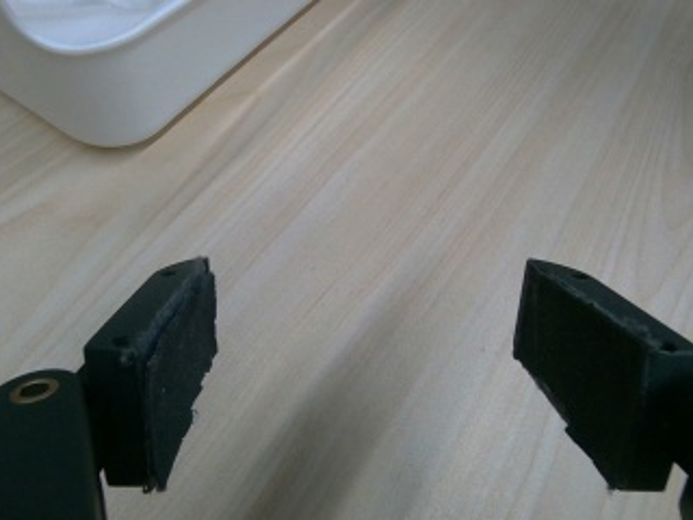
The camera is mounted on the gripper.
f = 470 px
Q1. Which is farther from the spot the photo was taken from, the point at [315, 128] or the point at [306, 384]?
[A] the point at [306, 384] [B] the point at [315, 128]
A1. [B]

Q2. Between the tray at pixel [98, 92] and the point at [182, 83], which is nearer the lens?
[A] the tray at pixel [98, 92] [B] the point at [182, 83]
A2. [A]

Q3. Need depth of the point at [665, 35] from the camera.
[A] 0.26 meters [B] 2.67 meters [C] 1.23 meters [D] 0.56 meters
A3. [A]

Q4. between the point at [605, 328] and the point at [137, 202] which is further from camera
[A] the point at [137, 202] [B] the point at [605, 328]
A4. [A]

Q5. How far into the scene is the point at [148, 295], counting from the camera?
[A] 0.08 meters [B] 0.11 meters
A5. [A]

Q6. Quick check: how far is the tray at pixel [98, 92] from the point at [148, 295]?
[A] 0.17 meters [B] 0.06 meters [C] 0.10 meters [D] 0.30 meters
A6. [C]

